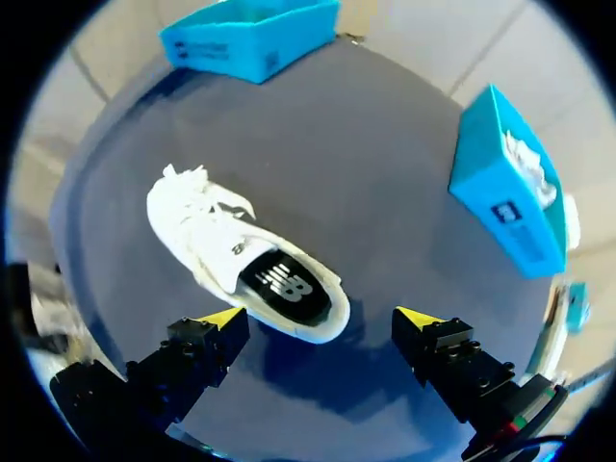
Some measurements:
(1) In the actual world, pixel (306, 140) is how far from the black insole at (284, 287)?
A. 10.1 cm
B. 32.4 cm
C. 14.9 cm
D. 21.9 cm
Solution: D
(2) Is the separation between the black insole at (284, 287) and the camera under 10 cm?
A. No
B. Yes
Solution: A
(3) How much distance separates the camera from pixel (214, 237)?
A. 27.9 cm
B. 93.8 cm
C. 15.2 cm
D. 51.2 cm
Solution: C
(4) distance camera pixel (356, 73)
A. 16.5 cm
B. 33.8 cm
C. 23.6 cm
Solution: B
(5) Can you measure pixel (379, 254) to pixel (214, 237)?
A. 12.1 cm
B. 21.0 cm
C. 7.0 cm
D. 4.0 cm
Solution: B
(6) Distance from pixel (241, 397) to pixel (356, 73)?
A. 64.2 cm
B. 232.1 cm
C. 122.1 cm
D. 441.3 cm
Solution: A
